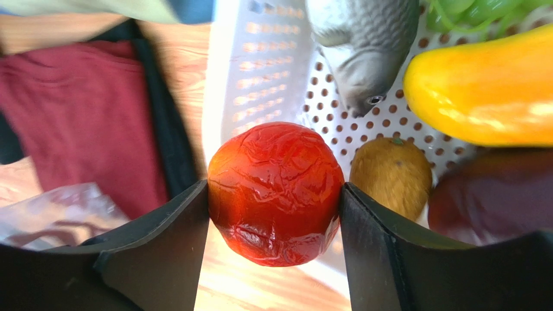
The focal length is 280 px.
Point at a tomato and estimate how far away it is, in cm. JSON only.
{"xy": [275, 175], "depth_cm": 11.2}
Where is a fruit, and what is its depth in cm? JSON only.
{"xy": [390, 174], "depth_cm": 18.3}
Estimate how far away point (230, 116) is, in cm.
18.4
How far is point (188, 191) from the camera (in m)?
0.11
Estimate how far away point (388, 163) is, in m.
0.18
